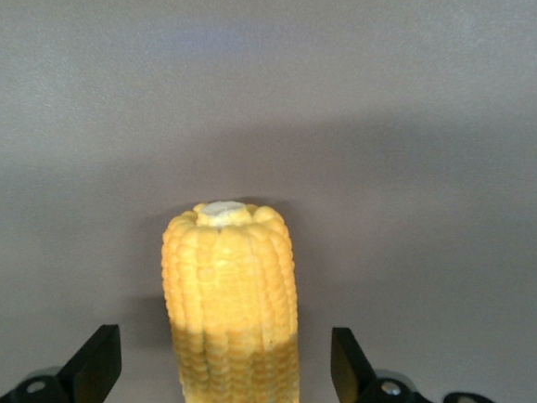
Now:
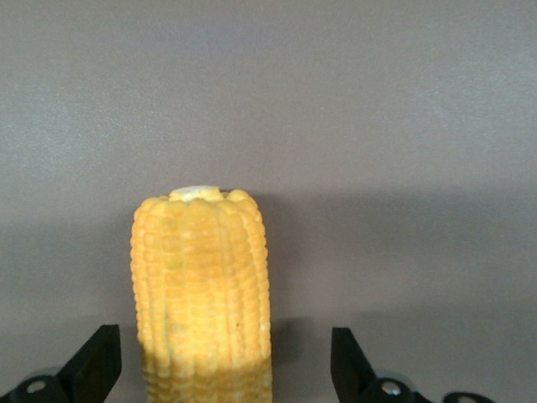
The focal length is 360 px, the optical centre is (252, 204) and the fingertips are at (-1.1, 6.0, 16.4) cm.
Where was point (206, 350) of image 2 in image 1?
[241, 365]
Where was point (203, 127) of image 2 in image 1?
[221, 133]
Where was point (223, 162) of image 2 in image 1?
[244, 171]
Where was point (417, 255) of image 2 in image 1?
[428, 256]
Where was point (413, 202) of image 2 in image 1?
[423, 209]
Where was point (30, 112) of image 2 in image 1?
[40, 121]
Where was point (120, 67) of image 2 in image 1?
[132, 71]
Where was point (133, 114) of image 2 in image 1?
[149, 122]
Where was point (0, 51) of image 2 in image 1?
[2, 55]
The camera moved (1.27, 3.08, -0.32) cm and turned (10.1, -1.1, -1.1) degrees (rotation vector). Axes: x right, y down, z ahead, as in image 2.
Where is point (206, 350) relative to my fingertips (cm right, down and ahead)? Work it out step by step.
Match in image 1: (241, 365)
Lens distortion: small
Without the rotation = (241, 365) rotated by (-10.1, 1.1, 1.1) degrees = (243, 448)
Parallax in y = 448 − 350 = 98 px
Pixels from centre = 448 − 204 = 244 px
Depth = (focal length × move down − pixels from centre × move ahead) / parallax = (360 × 3.08 − 244 × (-0.32)) / 98 = (1108.8 − (-78.08)) / 98 = 1186.88 / 98 = 12.1 cm
Right of the camera = (x − centre x) × depth / focal length = (206 − 252) × 12.1 / 360 = -1.5 cm
Down from the camera = (y − centre y) × depth / focal length = (350 − 204) × 12.1 / 360 = 4.9 cm
Offset = (right, down, depth) − fingertips = (-1.5, 4.9, 12.1) − (-1.1, 6.0, 16.4) = (-0.4, -1.1, -4.3) cm
Between the fingers? maybe
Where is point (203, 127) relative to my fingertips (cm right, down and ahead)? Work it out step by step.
Match in image 1: (221, 133)
Lens distortion: small
Without the rotation = (221, 133) rotated by (-10.1, 1.1, 1.1) degrees = (229, 197)
Parallax in y = 197 − 127 = 70 px
Pixels from centre = 197 − 204 = -7 px
Depth = (focal length × move down − pixels from centre × move ahead) / parallax = (360 × 3.08 − (-7) × (-0.32)) / 70 = (1108.8 − 2.24) / 70 = 1106.56 / 70 = 15.8 cm
Right of the camera = (x − centre x) × depth / focal length = (203 − 252) × 15.8 / 360 = -2.2 cm
Down from the camera = (y − centre y) × depth / focal length = (127 − 204) × 15.8 / 360 = -3.4 cm
Offset = (right, down, depth) − fingertips = (-2.2, -3.4, 15.8) − (-1.1, 6.0, 16.4) = (-1.1, -9.4, -0.6) cm
Between the fingers? no
